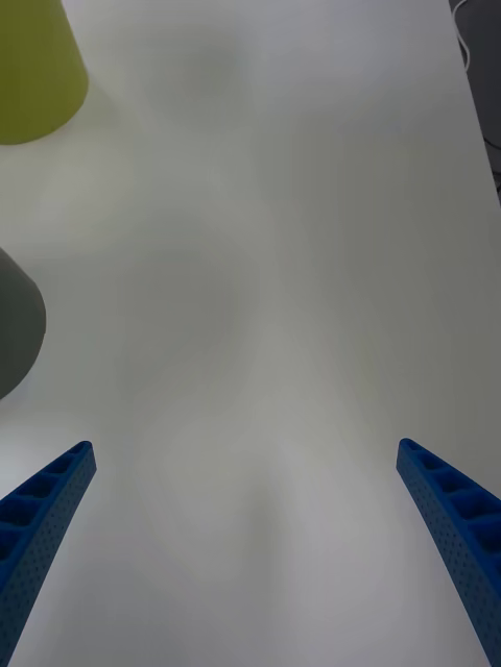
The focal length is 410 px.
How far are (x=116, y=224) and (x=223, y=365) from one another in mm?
188

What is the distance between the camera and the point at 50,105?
442mm

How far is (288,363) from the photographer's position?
35.6 cm

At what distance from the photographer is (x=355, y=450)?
1.077ft

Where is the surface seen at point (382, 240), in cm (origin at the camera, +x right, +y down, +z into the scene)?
(12.8, -9.2, 39.3)

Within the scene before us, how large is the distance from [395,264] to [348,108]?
197 mm

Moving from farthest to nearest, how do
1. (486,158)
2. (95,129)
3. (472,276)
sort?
(95,129) > (486,158) > (472,276)

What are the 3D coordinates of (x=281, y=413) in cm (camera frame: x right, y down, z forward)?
(2.7, 6.5, 34.1)

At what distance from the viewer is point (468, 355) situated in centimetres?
35.1

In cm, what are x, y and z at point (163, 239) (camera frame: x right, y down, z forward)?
(-8.4, -9.6, 40.5)

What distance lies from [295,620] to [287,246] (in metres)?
0.31

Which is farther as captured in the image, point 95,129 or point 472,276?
point 95,129

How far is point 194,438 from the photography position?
338 mm

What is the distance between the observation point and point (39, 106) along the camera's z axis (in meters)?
0.43

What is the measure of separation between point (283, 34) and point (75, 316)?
41.8cm

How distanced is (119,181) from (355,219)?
9.78 inches

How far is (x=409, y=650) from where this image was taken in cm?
28.2

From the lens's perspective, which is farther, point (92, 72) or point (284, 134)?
point (92, 72)

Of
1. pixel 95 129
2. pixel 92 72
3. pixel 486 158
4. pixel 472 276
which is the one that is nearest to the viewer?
pixel 472 276

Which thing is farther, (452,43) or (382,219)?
(452,43)

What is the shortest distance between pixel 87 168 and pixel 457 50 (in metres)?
0.45

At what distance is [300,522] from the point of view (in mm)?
312

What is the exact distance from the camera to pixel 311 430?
335 millimetres
